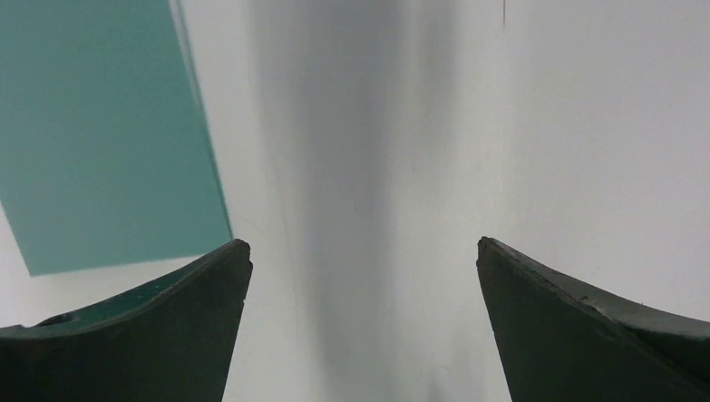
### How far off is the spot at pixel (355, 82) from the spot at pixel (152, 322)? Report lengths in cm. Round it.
26 centimetres

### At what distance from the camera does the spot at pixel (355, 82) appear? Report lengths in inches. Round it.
12 inches

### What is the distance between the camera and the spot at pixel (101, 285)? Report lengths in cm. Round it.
43 centimetres

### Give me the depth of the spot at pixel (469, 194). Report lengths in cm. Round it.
32 centimetres

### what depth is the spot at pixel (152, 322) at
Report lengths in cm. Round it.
8 centimetres

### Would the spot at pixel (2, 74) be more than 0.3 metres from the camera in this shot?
Yes

